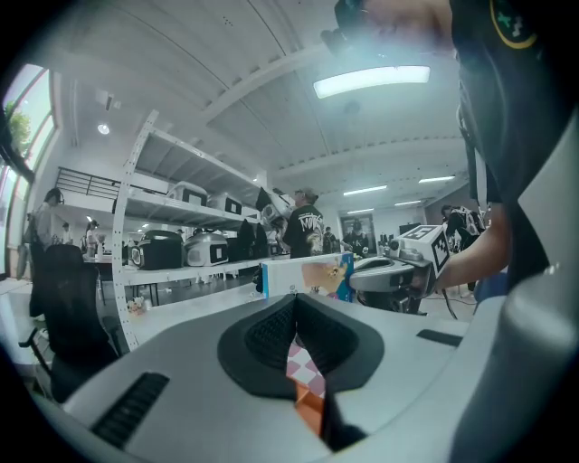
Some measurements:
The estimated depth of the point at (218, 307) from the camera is 3.3 ft.
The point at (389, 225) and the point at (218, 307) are 21.8 ft apart.
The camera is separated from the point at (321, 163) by 8.6 ft.
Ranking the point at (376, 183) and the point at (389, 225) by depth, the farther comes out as the point at (389, 225).
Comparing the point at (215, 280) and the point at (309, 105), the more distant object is the point at (215, 280).
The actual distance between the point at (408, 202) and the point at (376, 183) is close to 7.7 ft.
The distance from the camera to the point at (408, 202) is 15.0 ft.
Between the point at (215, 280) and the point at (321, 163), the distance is 13.2 ft.
